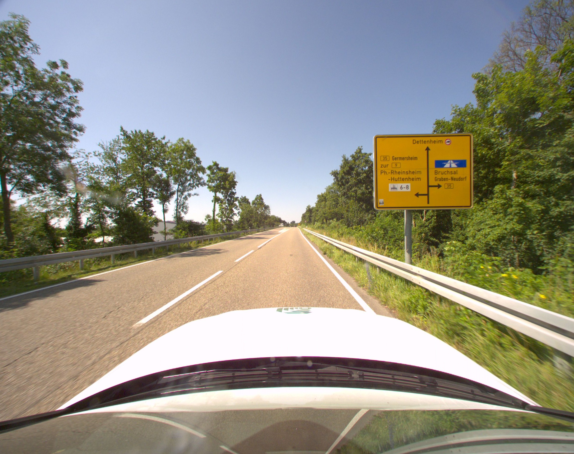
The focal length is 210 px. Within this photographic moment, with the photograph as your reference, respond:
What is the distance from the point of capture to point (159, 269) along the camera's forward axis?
25.9 ft

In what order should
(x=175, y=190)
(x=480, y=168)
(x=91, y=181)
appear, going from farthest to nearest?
(x=175, y=190) > (x=91, y=181) > (x=480, y=168)

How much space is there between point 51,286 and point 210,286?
14.6ft

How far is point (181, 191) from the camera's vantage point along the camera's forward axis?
25420mm

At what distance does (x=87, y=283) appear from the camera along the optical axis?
6011mm

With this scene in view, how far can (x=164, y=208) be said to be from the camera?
2891cm

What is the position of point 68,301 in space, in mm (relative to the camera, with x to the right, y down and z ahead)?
(-4715, 1589, 4560)

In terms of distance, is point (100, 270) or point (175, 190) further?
point (175, 190)

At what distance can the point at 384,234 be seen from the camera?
1382cm

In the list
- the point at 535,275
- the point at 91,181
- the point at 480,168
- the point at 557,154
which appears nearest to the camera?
the point at 535,275

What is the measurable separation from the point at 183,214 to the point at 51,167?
41.9 feet

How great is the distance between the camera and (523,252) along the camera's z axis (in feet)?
28.3

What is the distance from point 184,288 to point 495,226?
11.7 metres

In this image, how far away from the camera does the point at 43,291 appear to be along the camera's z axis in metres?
5.30

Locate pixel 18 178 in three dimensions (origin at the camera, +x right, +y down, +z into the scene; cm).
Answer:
(-1521, -259, 1201)

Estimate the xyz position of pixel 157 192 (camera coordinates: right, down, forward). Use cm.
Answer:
(-1768, -428, 2850)

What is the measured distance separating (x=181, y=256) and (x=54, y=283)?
5185mm

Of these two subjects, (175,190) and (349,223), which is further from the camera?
(349,223)

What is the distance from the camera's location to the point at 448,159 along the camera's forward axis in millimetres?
7195

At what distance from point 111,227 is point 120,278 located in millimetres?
16076

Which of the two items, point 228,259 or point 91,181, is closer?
point 228,259

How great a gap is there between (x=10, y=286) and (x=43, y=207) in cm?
1647

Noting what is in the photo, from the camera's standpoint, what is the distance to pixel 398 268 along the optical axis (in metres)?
4.65
